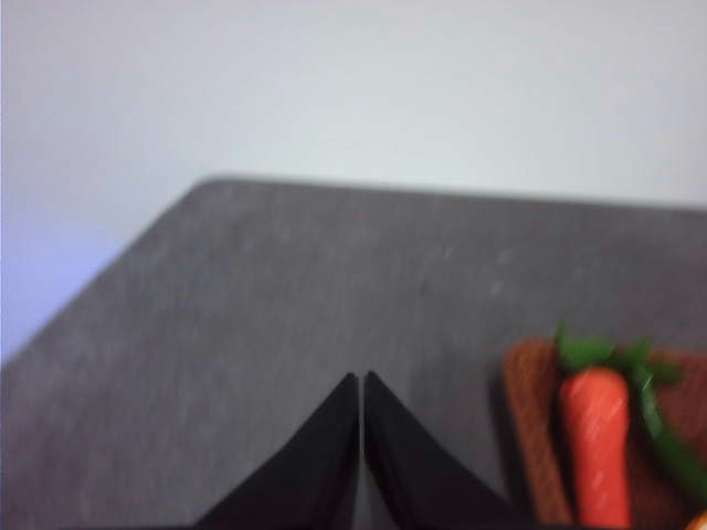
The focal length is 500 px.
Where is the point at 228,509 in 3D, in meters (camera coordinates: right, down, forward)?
(-0.020, 0.035, 0.071)

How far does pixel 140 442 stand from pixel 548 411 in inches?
11.47

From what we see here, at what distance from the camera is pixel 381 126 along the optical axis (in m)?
0.741

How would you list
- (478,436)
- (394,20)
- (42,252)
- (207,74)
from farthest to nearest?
(42,252), (207,74), (394,20), (478,436)

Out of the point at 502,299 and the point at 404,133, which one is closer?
the point at 502,299

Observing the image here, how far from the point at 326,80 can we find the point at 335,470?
0.698 meters

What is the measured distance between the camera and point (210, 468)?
13.51 inches

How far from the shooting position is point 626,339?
0.478 meters

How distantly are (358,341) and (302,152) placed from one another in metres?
0.403

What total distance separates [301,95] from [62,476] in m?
0.559

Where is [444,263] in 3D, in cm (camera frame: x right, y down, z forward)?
(9.1, -0.1, 58.9)

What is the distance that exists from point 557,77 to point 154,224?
574 mm

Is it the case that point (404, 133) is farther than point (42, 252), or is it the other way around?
point (42, 252)

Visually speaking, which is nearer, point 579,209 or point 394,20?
point 394,20

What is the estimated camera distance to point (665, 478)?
324 mm

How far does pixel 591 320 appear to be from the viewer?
19.81 inches

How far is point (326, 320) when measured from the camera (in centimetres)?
48.8

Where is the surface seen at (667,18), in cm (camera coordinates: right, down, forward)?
(38.7, -31.8, 64.7)

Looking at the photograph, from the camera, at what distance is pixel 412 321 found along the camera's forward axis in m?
0.491

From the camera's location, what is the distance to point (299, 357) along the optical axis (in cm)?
44.1

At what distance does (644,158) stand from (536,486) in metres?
0.633

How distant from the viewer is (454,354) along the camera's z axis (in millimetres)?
452

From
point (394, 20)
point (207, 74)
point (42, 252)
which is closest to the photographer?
point (394, 20)
